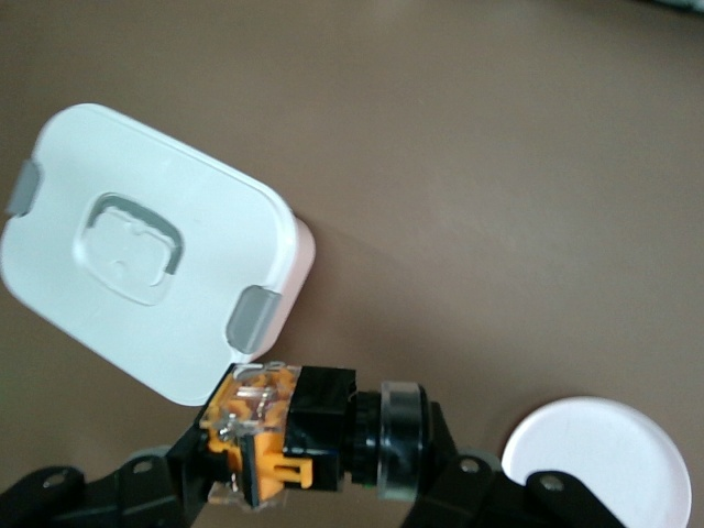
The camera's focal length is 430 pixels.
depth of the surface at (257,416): 12.1 cm.
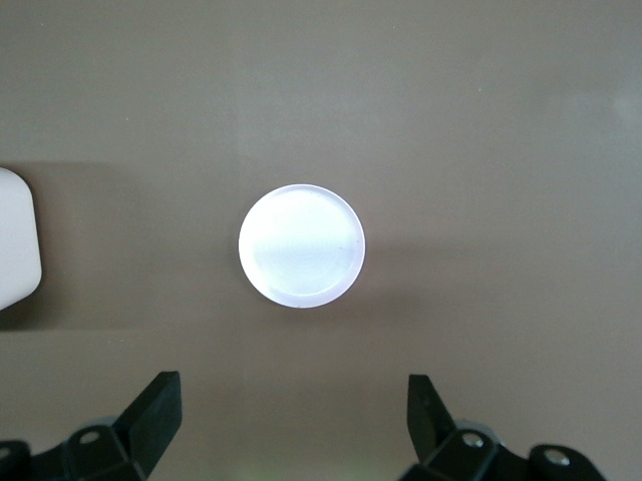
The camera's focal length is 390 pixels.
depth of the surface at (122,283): 59.6 cm.
